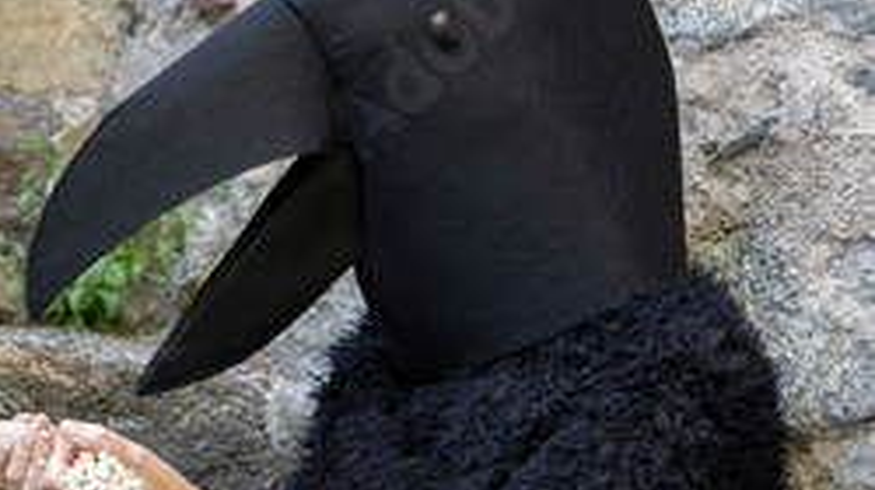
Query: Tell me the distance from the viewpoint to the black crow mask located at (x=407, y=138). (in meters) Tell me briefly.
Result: Maybe 2.33 metres.
